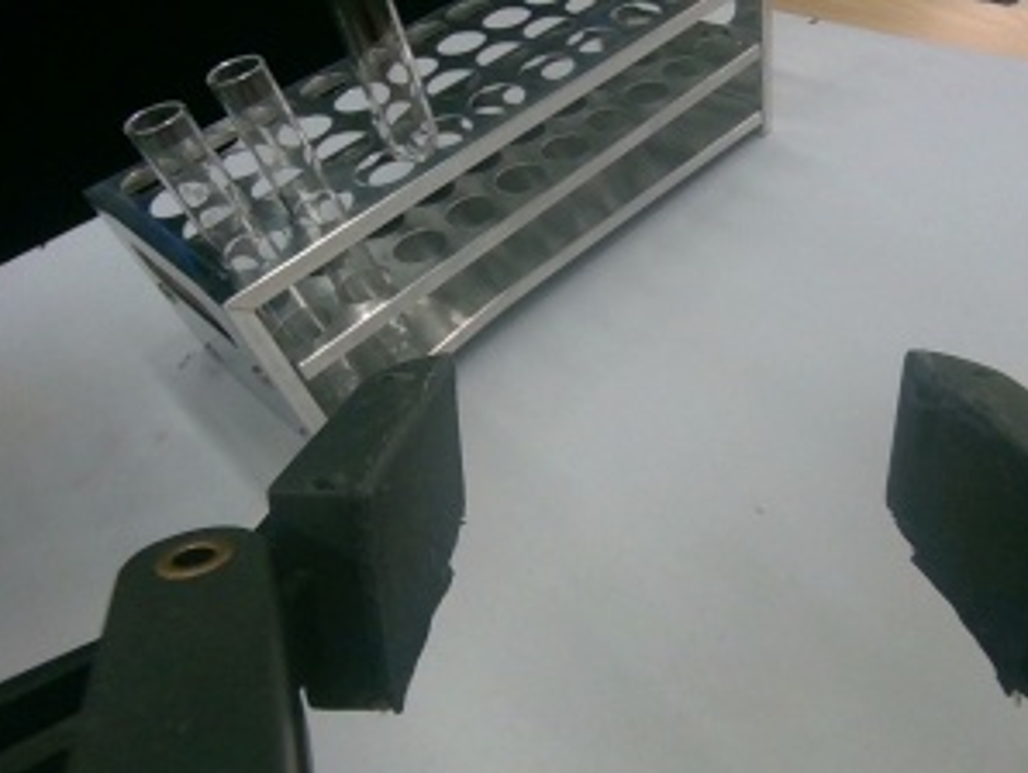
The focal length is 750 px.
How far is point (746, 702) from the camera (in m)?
0.18
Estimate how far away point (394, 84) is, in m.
0.22
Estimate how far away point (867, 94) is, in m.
0.36
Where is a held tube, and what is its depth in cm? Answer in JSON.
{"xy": [374, 67], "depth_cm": 21.8}
